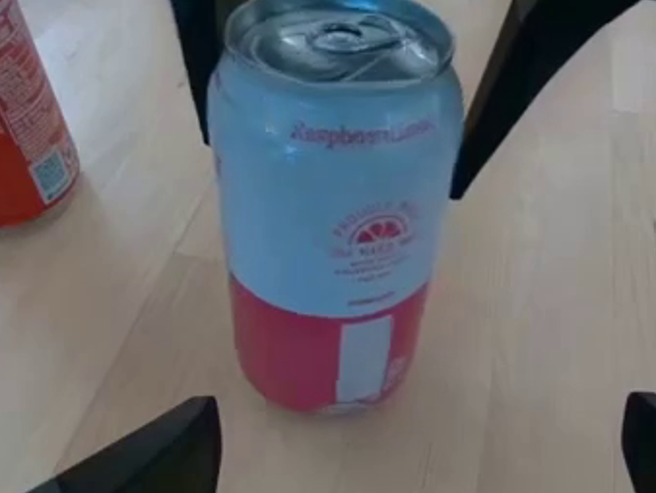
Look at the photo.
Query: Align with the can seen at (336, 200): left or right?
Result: That's left.
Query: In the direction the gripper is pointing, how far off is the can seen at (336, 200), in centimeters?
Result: I'd say 4.7 cm.
